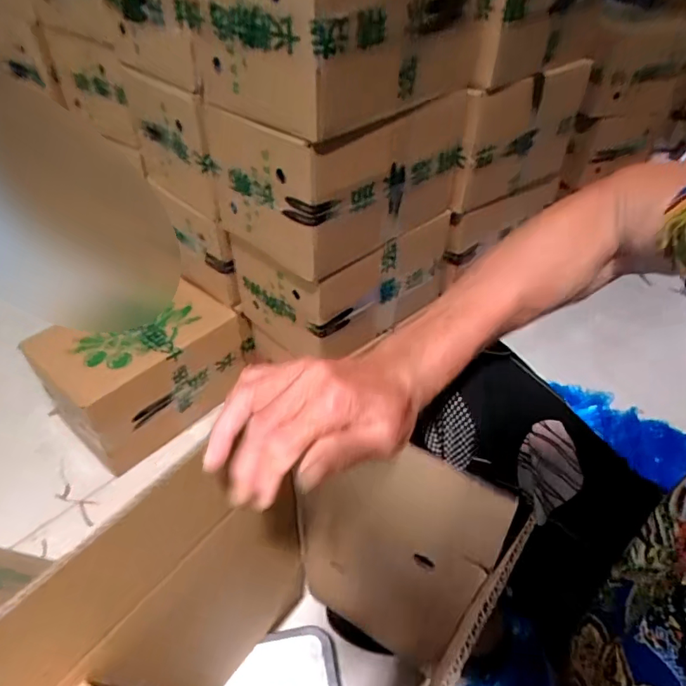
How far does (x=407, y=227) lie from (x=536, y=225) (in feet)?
1.307

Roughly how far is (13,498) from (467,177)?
2.879ft

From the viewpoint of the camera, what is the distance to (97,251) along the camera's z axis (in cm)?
107.2

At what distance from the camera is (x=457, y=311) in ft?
1.173

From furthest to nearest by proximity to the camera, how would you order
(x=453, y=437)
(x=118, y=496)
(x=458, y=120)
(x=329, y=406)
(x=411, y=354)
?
(x=118, y=496) → (x=458, y=120) → (x=453, y=437) → (x=411, y=354) → (x=329, y=406)

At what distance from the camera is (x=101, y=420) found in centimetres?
75.2

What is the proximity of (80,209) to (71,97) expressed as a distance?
227 mm

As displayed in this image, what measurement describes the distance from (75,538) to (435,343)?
2.270 feet

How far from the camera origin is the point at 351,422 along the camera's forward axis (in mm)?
288

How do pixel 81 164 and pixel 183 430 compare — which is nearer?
pixel 183 430

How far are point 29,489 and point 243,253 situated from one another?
51.9cm

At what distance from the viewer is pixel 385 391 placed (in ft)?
0.998

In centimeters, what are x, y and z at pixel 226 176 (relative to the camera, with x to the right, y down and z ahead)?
(-15.8, -22.6, 67.7)

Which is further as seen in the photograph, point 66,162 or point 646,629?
point 66,162

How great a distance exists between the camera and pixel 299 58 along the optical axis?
48.1 cm

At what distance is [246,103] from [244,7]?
0.314 feet

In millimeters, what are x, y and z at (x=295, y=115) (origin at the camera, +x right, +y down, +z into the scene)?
(-50, -240, 524)

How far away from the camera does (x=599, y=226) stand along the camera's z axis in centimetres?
35.6

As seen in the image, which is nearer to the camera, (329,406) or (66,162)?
(329,406)

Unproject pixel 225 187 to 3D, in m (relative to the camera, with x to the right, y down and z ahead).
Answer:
(-0.163, -0.216, 0.690)

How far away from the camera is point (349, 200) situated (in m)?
0.611

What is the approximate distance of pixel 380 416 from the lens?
0.295 m

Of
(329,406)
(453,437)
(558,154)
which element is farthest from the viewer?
(558,154)
